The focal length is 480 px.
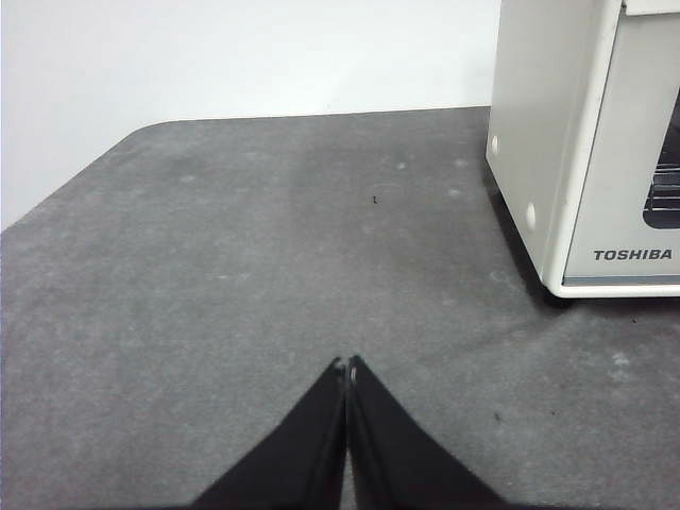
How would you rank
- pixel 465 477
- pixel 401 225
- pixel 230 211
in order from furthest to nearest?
1. pixel 230 211
2. pixel 401 225
3. pixel 465 477

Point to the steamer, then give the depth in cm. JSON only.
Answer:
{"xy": [579, 149], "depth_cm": 24.4}

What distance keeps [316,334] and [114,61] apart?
55.5 cm

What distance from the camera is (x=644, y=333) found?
29.3 cm

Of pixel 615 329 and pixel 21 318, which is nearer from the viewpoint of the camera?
pixel 615 329

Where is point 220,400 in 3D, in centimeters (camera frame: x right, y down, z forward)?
(-7.1, 8.0, 26.8)

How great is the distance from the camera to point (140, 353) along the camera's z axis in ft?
0.992

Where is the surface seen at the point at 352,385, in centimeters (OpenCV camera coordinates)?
(0.1, 2.7, 10.2)

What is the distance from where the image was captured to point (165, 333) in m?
0.317

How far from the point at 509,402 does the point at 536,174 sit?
141 millimetres

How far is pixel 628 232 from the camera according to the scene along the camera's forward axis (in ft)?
0.897

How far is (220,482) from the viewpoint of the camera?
2.89 inches

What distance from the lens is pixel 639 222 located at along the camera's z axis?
0.269 metres

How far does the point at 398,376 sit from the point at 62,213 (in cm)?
37.2

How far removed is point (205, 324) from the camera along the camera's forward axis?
32.1 cm

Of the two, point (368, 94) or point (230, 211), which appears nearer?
point (230, 211)

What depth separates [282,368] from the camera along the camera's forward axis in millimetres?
285

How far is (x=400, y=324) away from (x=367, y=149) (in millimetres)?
301
